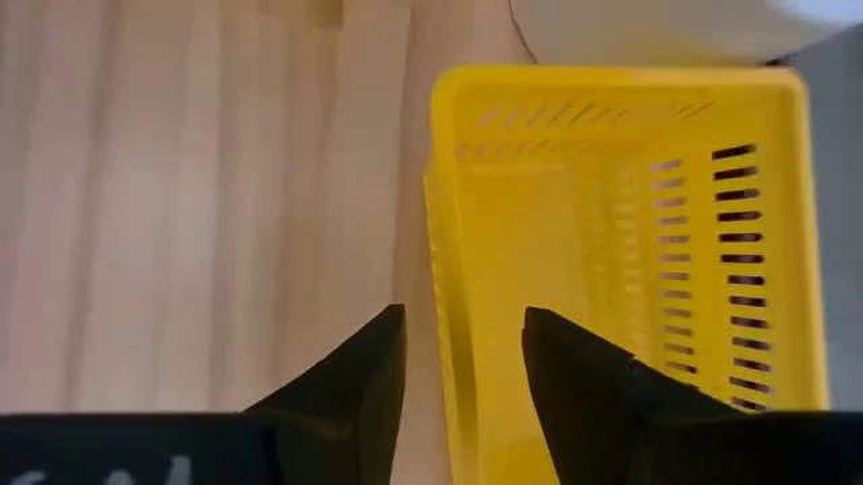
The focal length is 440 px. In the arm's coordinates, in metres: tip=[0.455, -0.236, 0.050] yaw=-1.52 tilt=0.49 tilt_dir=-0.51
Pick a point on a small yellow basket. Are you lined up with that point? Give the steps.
Small yellow basket: pixel (620, 243)
Going straight down, the gripper lands at: (419, 302)
Offset right in the image ≈ 0.073 m
Offset up in the image ≈ 0.022 m
Image right, in the arm's axes = (cos(yaw), sin(yaw)) = (cos(-1.52), sin(-1.52)) = (0.051, -0.999)
Image up, in the arm's axes = (-sin(yaw), cos(yaw)) = (0.999, 0.051)
Move = offset right × image right + offset up × image up = 0.073 × (0.051, -0.999) + 0.022 × (0.999, 0.051) = (0.026, -0.072) m
New position = tip + move = (0.455, -0.236) + (0.026, -0.072) = (0.481, -0.308) m
Length of the move = √(0.026² + (-0.072)²) = 0.077 m
Lined up (within 0.02 m)? 0.077 ≥ 0.02, so no
